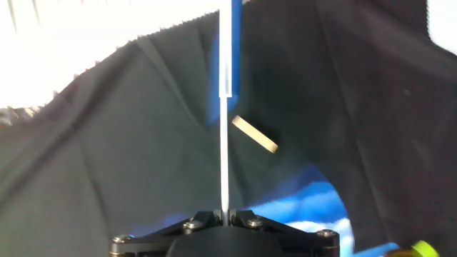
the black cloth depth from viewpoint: 541 mm
